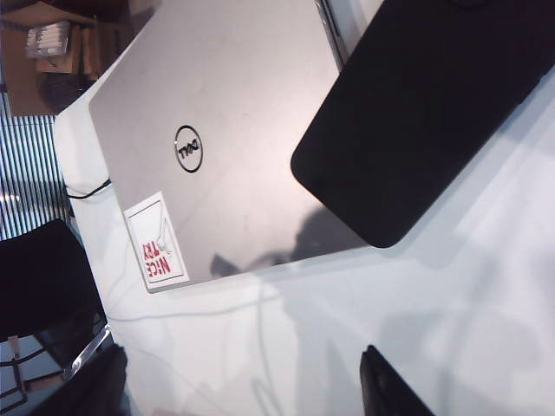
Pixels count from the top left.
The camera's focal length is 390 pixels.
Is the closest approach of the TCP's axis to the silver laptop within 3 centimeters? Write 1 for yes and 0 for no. 0
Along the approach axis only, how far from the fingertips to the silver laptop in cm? 24.2 centimeters
